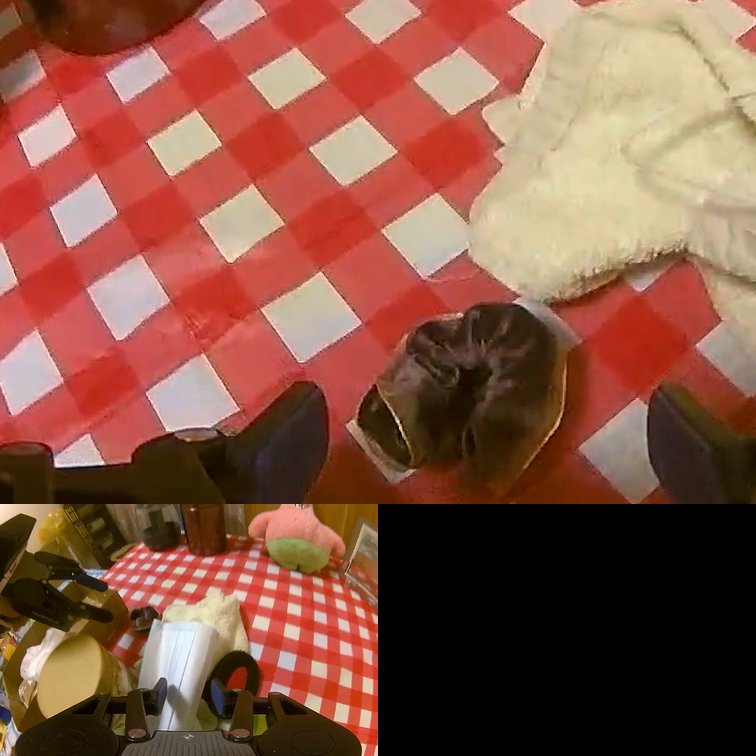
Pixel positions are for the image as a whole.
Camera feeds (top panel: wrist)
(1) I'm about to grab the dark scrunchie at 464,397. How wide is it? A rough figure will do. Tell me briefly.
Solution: Looks like 5cm.
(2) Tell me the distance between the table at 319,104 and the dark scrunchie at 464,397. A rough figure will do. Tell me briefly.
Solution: About 16cm, straight-line.
